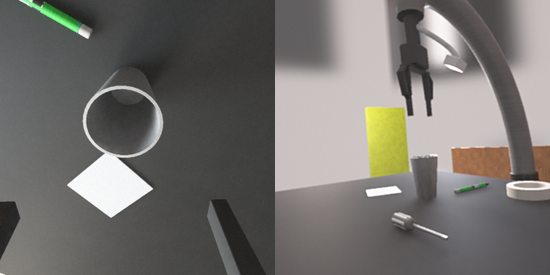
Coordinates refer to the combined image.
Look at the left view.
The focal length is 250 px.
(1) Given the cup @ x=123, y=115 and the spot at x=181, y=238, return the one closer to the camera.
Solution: cup @ x=123, y=115
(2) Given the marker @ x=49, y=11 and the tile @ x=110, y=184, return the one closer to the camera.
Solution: marker
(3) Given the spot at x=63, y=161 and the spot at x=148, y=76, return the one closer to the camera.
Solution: spot at x=148, y=76
